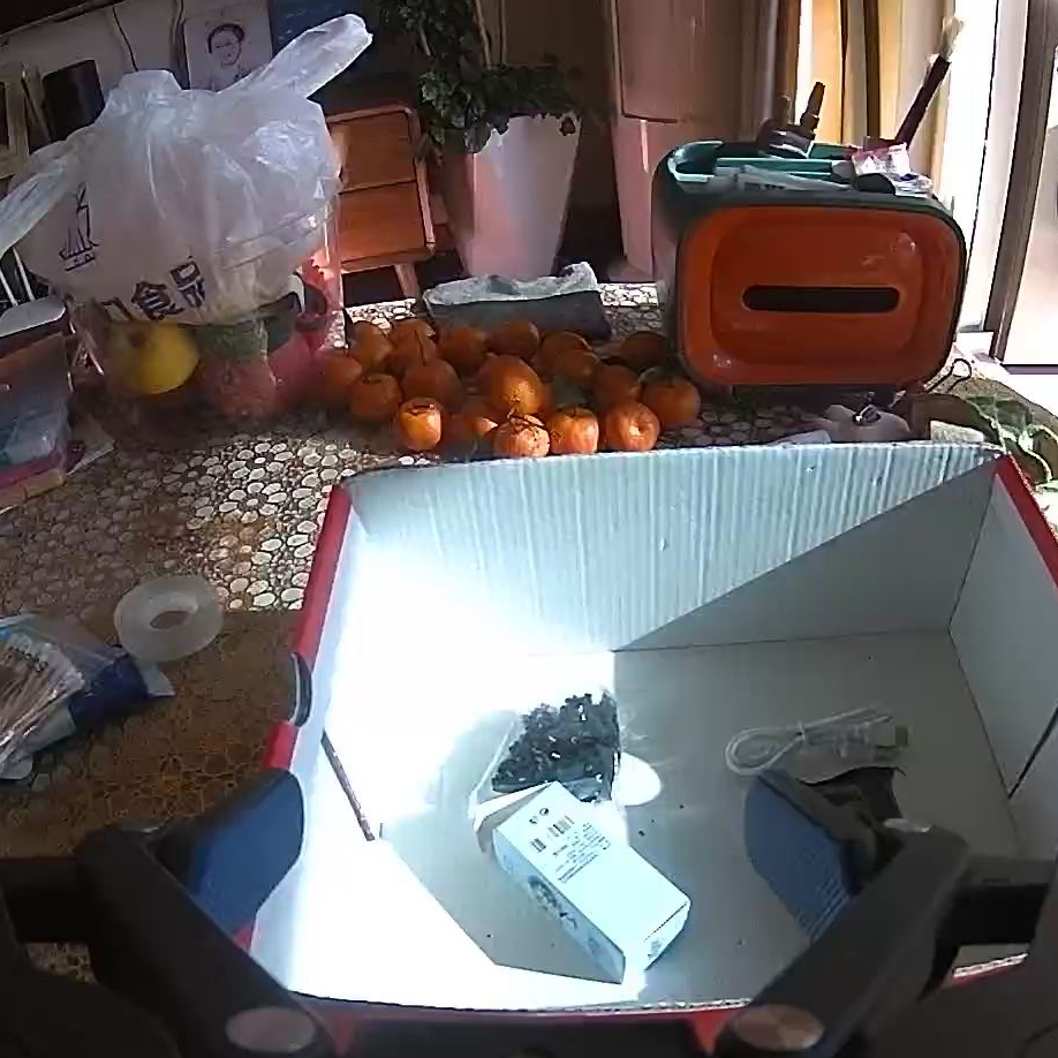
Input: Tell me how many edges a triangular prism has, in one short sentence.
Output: A triangular prism has nine edges.
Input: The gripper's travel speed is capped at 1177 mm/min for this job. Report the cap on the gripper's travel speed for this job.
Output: The gripper's travel speed is capped at 1177 mm/min.
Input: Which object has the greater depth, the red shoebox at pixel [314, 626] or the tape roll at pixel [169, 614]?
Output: The tape roll
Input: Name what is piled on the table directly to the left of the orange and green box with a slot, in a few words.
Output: A pile of orange fruit
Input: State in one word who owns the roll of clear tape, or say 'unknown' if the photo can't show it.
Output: Unknown
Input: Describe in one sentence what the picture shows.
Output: A gripper reaches over an open white-lined box holding a small carton, a white cable and a clear container of dark bits, on a patterned table with orange fruit, a plastic bag and an orange and green tissue box behind it.
